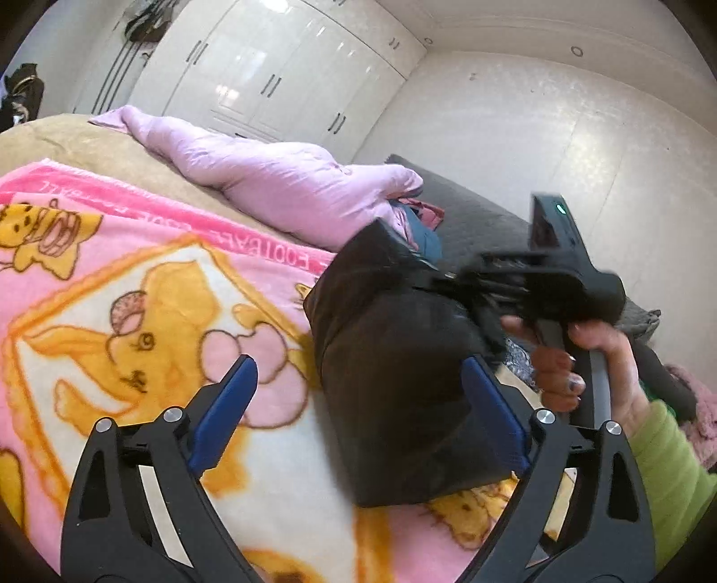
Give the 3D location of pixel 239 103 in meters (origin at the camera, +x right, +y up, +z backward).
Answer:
(-1.032, 1.587, -1.868)

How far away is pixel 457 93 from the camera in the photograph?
191.9 centimetres

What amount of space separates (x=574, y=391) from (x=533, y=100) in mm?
2272

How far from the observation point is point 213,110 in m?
1.784

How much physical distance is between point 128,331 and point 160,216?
315mm

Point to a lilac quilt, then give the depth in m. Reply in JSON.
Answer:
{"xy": [278, 184], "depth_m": 0.734}

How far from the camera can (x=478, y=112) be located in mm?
1742

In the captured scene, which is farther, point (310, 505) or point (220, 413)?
point (310, 505)

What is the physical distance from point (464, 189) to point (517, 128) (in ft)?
2.213

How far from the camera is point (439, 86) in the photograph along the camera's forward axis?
2.089m

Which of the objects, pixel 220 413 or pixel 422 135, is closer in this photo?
pixel 220 413

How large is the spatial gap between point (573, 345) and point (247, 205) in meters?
0.856

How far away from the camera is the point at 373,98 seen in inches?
95.63

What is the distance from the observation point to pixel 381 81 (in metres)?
2.325

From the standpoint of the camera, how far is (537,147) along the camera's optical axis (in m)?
1.375

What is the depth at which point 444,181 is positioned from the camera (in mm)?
1775

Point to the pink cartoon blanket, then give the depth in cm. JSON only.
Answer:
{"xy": [134, 314], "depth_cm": 23.8}

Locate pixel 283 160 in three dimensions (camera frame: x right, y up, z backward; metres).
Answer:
(-0.217, 0.365, -0.731)

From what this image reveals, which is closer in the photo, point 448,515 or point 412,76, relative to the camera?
point 448,515
